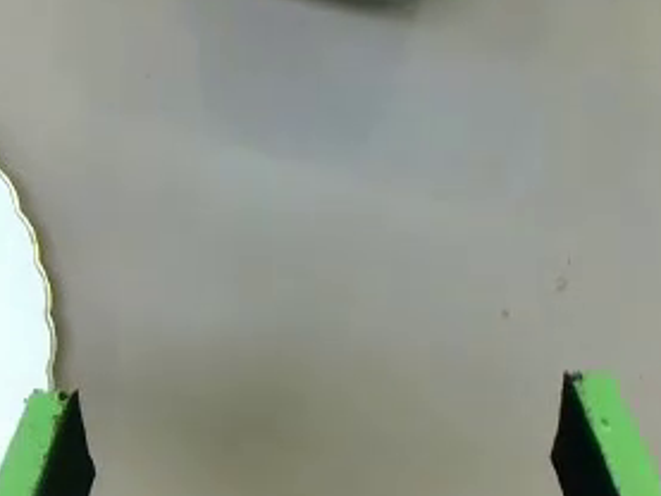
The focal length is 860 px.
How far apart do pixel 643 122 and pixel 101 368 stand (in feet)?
0.786

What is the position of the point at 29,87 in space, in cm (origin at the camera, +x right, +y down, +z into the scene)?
(-11.4, -6.0, 30.9)

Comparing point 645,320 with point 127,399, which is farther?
point 645,320

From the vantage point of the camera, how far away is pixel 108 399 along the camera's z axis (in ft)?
1.029

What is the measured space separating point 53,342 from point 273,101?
123 millimetres

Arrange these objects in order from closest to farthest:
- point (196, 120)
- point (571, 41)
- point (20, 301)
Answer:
point (20, 301) < point (196, 120) < point (571, 41)

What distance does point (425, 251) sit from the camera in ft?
1.083

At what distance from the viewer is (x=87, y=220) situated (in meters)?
0.312

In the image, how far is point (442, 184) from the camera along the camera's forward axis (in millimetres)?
331

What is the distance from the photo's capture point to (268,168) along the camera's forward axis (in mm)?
322

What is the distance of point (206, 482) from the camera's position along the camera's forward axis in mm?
319

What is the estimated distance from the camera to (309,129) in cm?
32.4

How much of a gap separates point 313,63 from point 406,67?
0.120 ft

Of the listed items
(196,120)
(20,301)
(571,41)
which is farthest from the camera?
(571,41)

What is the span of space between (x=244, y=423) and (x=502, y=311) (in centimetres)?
10.9

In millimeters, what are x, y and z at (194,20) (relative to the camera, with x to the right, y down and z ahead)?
(-52, -87, 317)

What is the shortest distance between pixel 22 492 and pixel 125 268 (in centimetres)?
20.5

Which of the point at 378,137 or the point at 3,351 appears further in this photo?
the point at 378,137

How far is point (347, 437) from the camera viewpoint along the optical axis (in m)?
0.326

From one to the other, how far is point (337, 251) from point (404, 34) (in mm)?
89

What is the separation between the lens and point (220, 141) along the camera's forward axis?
1.047ft

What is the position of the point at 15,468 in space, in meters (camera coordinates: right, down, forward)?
(-0.045, 0.033, 0.118)

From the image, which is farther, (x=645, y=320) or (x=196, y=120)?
(x=645, y=320)
